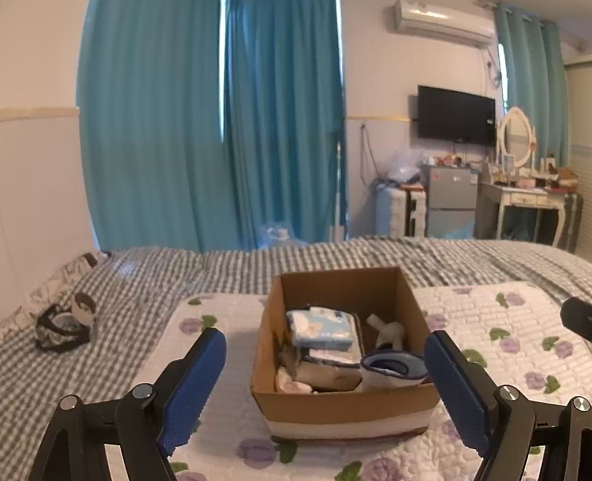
### camera to the point at (457, 39) distance pls
Round it.
The estimated depth of the point at (457, 39) from the camera is 1.7 m.

### How far away does the small white soft toy at (387, 329) sit from the point where this was shot? Round it.
From the viewpoint of this photo, the small white soft toy at (387, 329) is 0.4 m away.

### Distance of the dressing table at (525, 203) from the lens? Round it.
The z-distance from the camera to the dressing table at (525, 203) is 1.6 m.

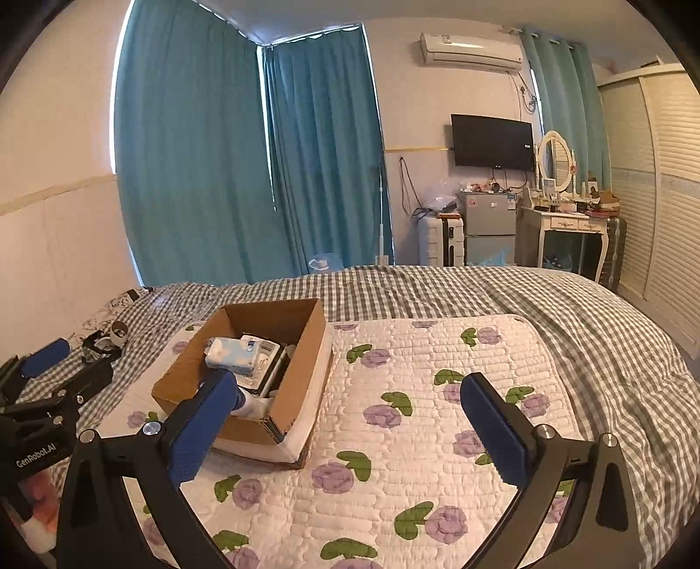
### camera to the quilt at (438, 394) distance pls
Round it.
The estimated depth of the quilt at (438, 394) from the camera is 0.3 m.

### How far away does the dressing table at (565, 228) sit from the point where this was shot? Round it.
From the viewpoint of this photo, the dressing table at (565, 228) is 1.5 m away.

### Distance of the point at (379, 349) from the lens? Round it.
The z-distance from the camera to the point at (379, 349) is 0.4 m.

